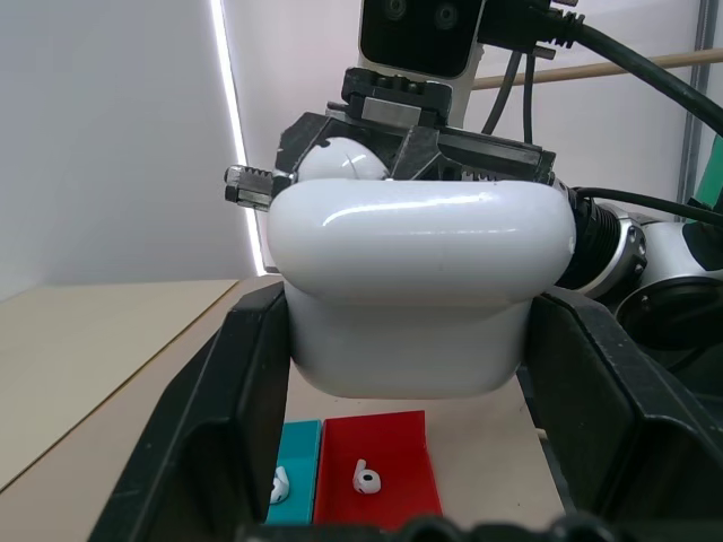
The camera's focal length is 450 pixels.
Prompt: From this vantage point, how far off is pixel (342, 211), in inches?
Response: It's 3 in away.

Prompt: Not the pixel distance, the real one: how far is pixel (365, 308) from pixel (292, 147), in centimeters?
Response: Roughly 7 cm in a straight line.

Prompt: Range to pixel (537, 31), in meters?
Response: It's 0.15 m away.

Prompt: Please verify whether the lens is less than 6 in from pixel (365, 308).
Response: yes

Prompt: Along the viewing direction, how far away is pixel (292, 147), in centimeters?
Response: Looks like 13 cm.

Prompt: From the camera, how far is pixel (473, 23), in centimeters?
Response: Somewhere near 15 cm.

